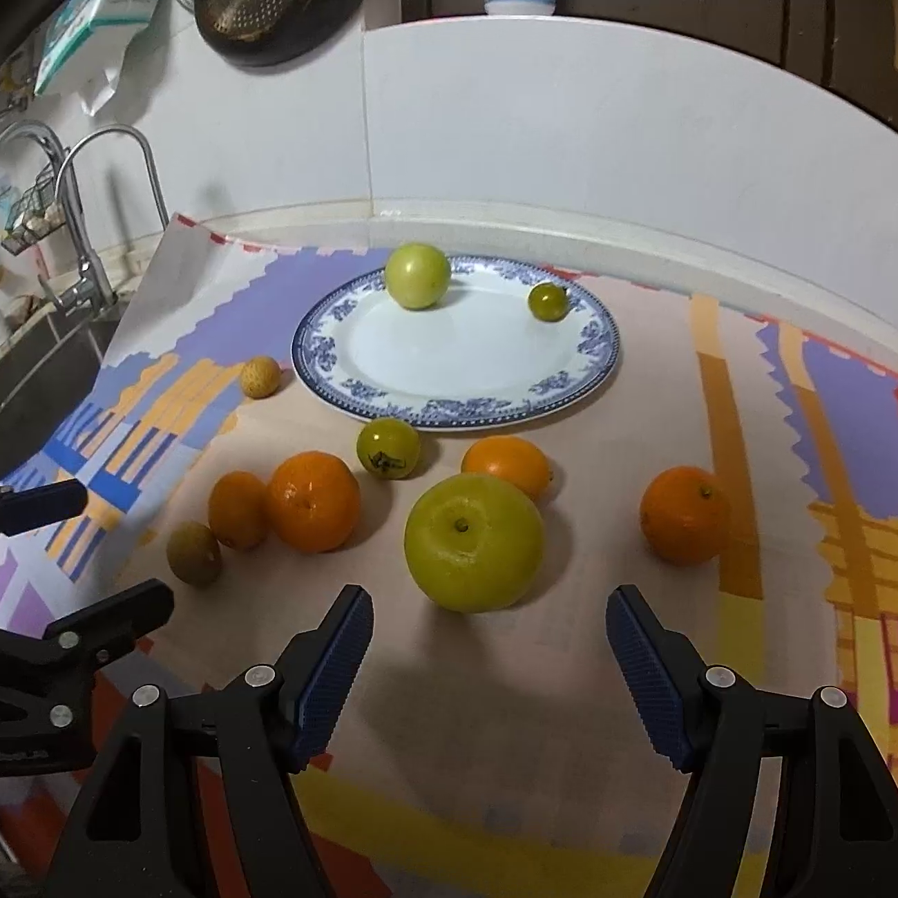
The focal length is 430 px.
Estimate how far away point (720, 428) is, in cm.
22.9
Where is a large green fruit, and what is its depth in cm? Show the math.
Position in the image: (474, 541)
Endpoints: (404, 542), (543, 542)
Apparent span = 543 − 404 = 139 px
Real span ≈ 4.6 cm
Distance from the camera = focal length × real span / apparent span = 430 × 4.6 / 139 = 14.2 cm
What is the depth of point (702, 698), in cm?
6.7
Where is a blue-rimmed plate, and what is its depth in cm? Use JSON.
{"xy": [470, 362], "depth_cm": 25.6}
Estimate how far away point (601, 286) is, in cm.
32.2
